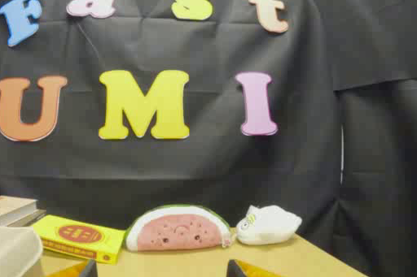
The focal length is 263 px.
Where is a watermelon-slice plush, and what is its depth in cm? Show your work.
Location: (179, 228)
Edge pixels: (128, 230), (227, 225)
Apparent span = √((227 − 128)² + (230 − 225)²) = 99 px
Actual span ≈ 27.6 cm
Distance from the camera = focal length × actual span / apparent span = 263 × 27.6 / 99 = 73.3 cm
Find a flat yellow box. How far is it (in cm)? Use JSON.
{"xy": [77, 237], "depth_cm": 63.7}
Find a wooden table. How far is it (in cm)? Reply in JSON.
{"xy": [212, 272], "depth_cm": 55.9}
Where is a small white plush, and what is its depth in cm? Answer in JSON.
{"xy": [267, 226], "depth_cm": 67.6}
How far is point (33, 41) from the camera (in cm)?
101.4
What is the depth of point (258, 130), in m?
1.040
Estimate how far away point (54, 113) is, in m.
1.009
